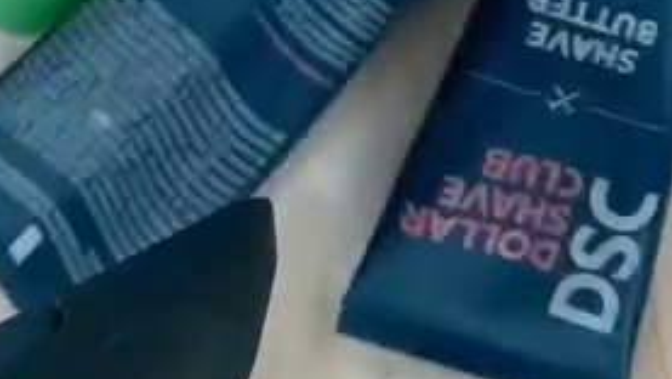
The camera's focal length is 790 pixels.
range pixel column 311, row 61 to pixel column 18, row 236 (cm): 5
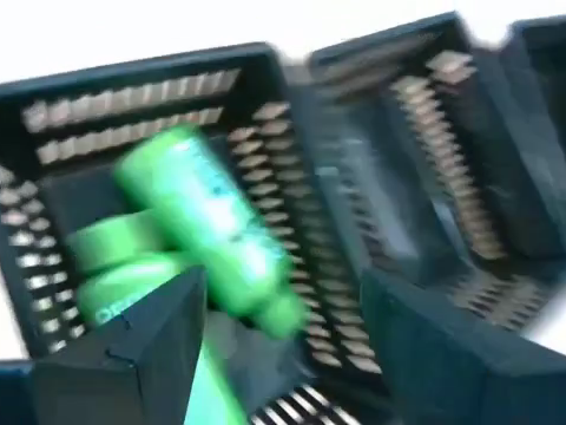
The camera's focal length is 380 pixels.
range pixel column 270, row 31 to pixel column 408, row 224 (cm): 14
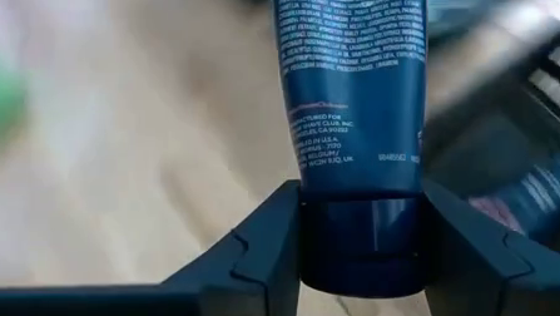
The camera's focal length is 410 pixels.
range pixel column 58, row 206 to pixel column 6, row 248 (cm): 3
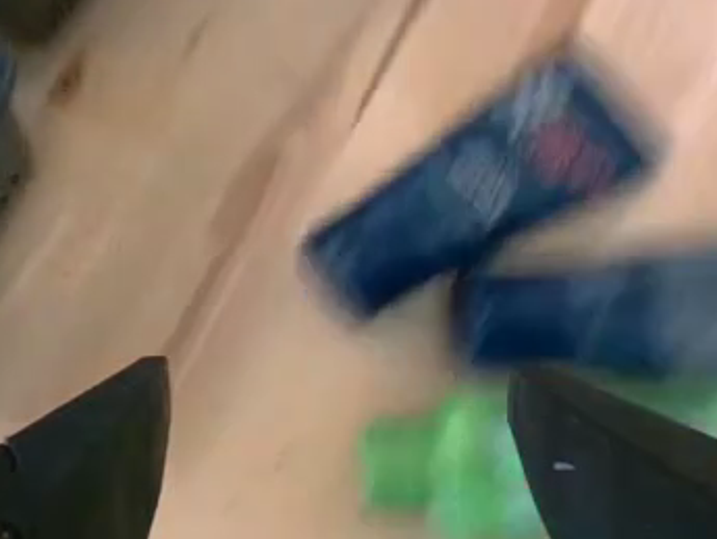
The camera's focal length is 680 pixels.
range pixel column 636, row 494 to pixel column 385, row 84 (cm): 15
